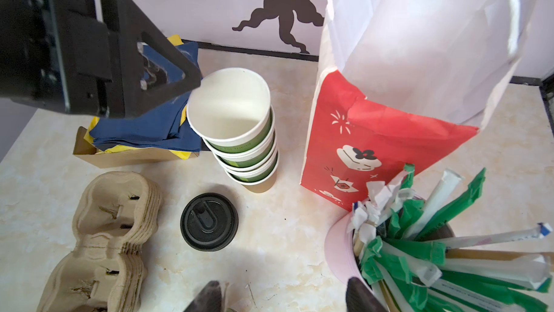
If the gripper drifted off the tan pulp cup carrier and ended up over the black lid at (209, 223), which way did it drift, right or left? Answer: right
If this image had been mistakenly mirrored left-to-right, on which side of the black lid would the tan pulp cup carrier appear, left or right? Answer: right
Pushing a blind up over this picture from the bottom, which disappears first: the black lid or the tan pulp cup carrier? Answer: the tan pulp cup carrier
